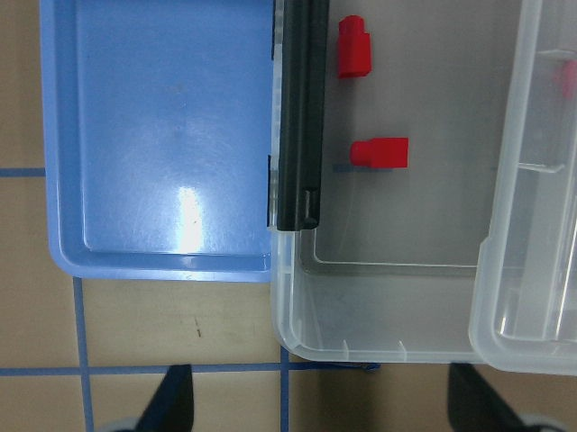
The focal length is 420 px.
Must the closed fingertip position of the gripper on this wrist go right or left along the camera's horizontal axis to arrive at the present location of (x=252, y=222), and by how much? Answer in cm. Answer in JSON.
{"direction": "left", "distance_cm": 5.7}

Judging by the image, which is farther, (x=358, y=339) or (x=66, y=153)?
(x=66, y=153)

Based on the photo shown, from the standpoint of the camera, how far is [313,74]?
0.294 meters

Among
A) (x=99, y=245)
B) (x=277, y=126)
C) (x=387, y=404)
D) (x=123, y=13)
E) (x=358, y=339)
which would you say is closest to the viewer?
(x=277, y=126)

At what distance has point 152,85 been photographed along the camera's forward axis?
45.0cm

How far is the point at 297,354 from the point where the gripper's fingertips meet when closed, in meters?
0.164

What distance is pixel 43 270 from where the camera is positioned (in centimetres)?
47.4

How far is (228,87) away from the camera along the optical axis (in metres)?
0.453

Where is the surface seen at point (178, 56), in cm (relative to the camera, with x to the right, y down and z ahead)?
(-12.2, -17.1, 44.7)

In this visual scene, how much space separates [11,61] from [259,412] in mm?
485

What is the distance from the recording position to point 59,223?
0.444m

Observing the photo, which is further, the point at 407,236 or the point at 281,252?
the point at 407,236

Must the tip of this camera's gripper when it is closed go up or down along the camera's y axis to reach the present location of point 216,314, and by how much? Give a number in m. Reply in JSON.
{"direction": "down", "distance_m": 0.057}

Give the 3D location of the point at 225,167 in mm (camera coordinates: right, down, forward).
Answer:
(-74, -53, 464)

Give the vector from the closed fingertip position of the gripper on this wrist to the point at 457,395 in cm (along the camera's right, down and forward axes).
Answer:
(4.3, 0.1, -2.3)

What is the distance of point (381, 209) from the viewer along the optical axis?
18.76 inches

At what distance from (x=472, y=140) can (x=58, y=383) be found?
560mm

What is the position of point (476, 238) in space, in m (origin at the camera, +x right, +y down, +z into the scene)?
(0.214, 0.027, 0.485)

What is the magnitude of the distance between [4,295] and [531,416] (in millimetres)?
651

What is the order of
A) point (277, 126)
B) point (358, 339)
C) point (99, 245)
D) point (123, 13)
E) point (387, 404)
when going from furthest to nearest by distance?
point (387, 404) → point (99, 245) → point (123, 13) → point (358, 339) → point (277, 126)

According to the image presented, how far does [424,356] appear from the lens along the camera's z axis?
316 mm

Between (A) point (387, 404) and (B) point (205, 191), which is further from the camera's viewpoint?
(A) point (387, 404)

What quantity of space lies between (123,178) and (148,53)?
13.8 centimetres

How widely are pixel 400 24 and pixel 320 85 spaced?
0.212 m

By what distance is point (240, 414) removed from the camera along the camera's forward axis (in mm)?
506

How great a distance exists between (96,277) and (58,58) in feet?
0.761

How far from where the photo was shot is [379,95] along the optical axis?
0.459m
